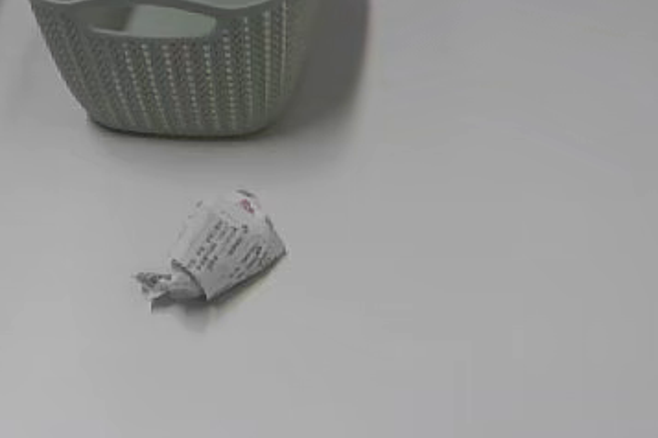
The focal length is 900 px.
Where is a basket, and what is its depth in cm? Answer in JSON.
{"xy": [172, 41], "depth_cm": 45.5}
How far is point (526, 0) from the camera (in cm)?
57.9
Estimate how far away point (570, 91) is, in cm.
52.1
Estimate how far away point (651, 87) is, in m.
0.520
